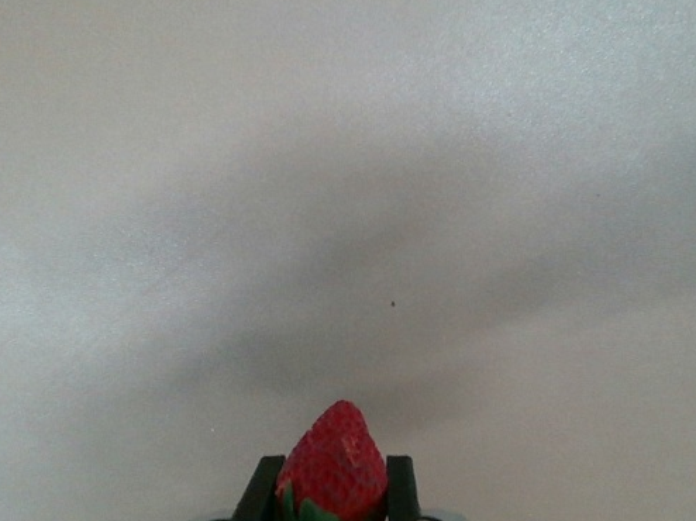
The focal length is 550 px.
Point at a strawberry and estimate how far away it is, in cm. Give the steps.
Position in the image: (331, 479)
Endpoints: (276, 480), (386, 480)
Size in pixels = 386 - 276 = 110 px
Actual size ≈ 2.8 cm
Distance = focal length · actual size / size in pixels = 550 · 2.8 / 110 = 14.0 cm
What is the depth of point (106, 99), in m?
0.240
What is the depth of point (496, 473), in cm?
26.3
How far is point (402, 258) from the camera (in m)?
0.241
